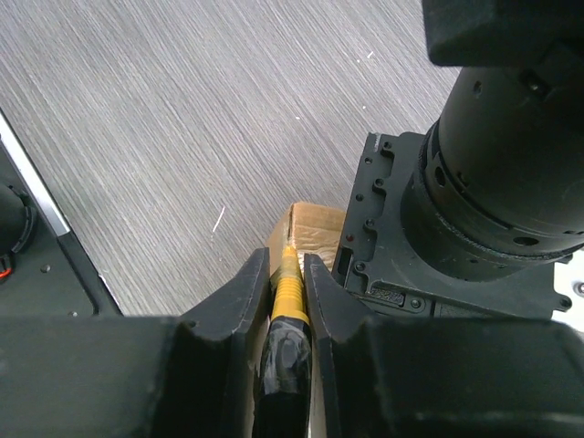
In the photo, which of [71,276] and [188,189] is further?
[188,189]

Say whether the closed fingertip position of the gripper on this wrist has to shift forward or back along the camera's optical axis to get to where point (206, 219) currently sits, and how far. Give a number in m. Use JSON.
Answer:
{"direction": "forward", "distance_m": 0.151}

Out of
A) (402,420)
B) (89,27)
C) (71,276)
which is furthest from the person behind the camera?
(89,27)

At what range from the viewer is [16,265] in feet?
0.83

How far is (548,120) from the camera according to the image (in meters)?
0.07

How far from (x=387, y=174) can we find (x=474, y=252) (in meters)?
0.06

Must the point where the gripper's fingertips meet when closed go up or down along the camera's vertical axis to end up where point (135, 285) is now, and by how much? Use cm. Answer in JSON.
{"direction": "down", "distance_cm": 3.4}

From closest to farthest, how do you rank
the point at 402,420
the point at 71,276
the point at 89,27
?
the point at 402,420, the point at 71,276, the point at 89,27

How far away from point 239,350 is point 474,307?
0.386ft

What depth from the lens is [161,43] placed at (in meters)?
0.33

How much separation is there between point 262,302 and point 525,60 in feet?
0.26

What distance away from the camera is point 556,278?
0.14 metres

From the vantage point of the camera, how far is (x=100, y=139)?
0.30 m

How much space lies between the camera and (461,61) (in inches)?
2.43

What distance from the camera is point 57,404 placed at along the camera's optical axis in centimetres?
2.9

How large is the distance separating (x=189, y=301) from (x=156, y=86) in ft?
0.64

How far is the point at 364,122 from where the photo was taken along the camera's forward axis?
358 millimetres

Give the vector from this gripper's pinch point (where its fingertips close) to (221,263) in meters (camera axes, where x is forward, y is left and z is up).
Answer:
(0.144, 0.056, -0.019)

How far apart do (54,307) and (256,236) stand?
6.16 inches

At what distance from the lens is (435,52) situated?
61 mm

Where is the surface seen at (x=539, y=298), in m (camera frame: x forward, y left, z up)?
(0.136, -0.095, -0.031)

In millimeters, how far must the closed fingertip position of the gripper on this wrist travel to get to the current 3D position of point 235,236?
159

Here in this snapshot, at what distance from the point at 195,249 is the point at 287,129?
0.461ft

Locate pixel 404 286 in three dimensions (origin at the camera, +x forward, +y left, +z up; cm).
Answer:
(14.2, -4.4, -2.7)

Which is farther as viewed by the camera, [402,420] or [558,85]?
[558,85]

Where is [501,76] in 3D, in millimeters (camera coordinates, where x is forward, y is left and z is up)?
(71, -41, 28)

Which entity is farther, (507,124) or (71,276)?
(71,276)
